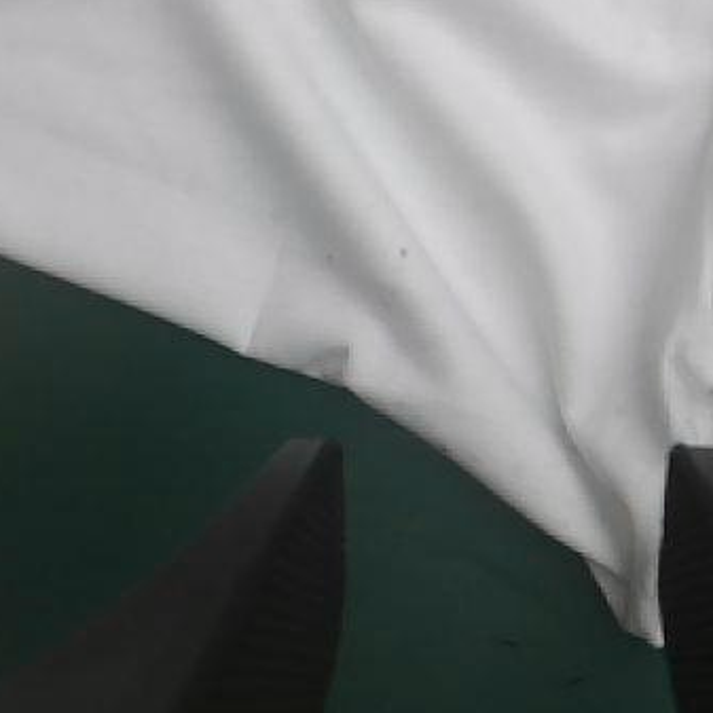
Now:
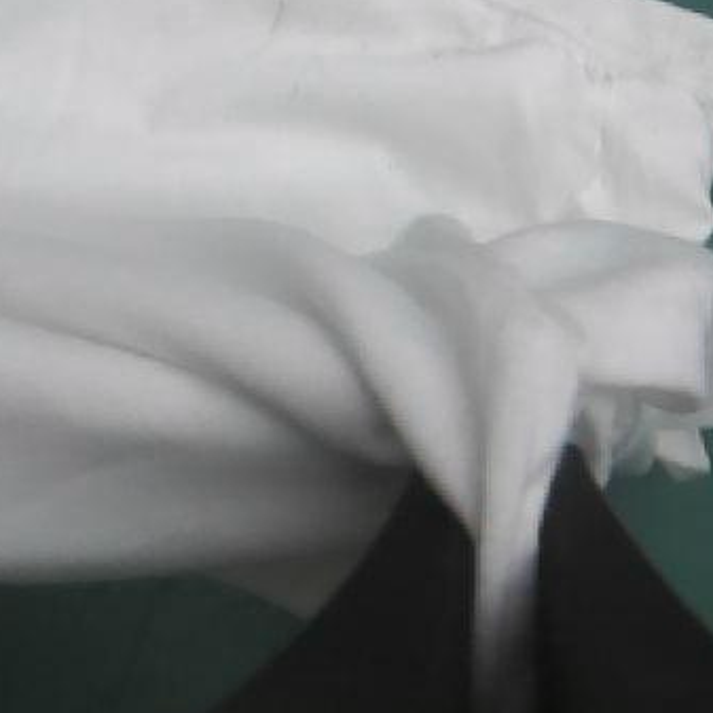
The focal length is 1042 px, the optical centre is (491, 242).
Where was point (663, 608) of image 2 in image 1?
on the gripper
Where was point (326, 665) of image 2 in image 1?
on the gripper
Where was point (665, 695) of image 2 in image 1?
on the gripper
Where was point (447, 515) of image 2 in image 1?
on the gripper
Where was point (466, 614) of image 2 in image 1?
on the gripper
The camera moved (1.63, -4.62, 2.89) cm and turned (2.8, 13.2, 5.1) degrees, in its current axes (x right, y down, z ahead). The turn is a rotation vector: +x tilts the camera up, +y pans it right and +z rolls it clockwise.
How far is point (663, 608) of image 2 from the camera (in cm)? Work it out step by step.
In image 1: it moves with the camera, so can't triangulate
Estimated depth ≈ 8.4 cm
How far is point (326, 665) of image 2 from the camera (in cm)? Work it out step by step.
In image 1: it moves with the camera, so can't triangulate
Estimated depth ≈ 7.5 cm
